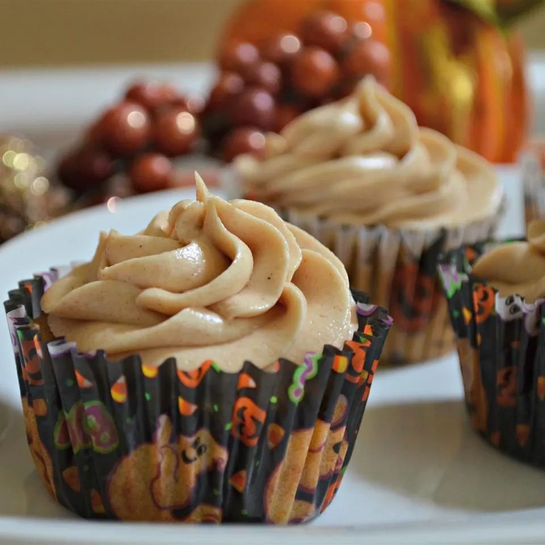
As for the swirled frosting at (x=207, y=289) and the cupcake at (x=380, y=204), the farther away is the cupcake.
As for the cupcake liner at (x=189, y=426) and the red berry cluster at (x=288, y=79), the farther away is the red berry cluster.
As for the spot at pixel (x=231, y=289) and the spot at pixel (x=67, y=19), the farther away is the spot at pixel (x=67, y=19).
